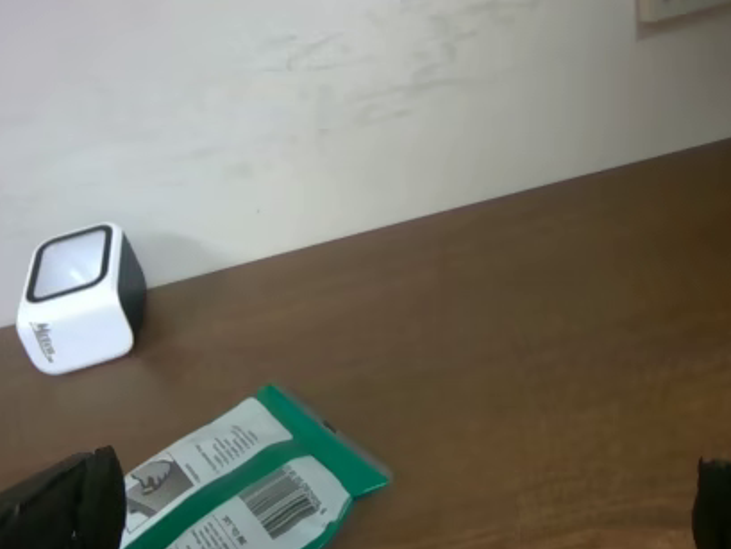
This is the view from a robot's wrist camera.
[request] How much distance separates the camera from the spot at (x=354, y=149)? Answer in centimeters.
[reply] roughly 59.8 centimeters
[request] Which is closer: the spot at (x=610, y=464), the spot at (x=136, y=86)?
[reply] the spot at (x=610, y=464)
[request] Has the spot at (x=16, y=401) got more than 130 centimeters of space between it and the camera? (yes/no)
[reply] no
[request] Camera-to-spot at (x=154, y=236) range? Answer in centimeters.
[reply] roughly 62.6 centimeters
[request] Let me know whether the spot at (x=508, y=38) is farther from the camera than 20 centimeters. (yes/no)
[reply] yes
